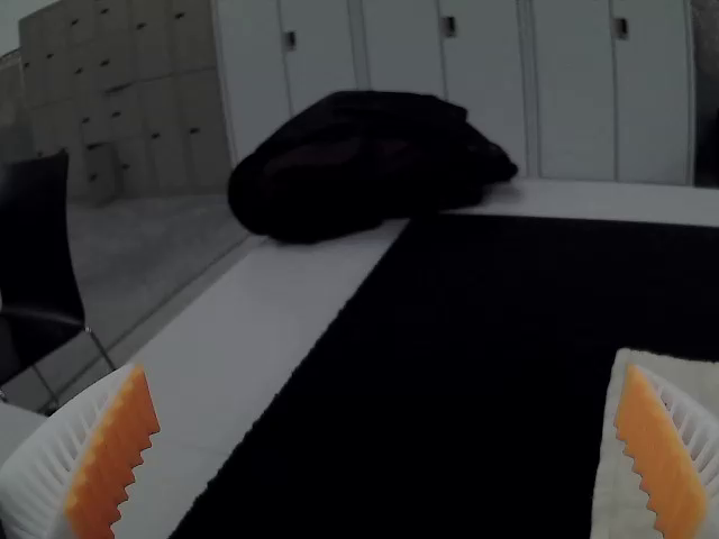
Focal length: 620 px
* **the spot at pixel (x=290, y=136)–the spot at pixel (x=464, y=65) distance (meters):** 2.57
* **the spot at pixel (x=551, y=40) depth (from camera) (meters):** 3.07
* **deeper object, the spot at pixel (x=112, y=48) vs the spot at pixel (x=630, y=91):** spot at pixel (x=112, y=48)
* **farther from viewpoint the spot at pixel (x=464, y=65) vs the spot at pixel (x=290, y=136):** spot at pixel (x=464, y=65)
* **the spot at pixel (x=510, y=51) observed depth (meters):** 3.16
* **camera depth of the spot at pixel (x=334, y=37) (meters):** 3.39
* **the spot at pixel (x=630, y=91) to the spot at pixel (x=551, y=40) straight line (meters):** 0.53
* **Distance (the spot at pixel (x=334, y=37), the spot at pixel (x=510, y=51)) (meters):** 1.04
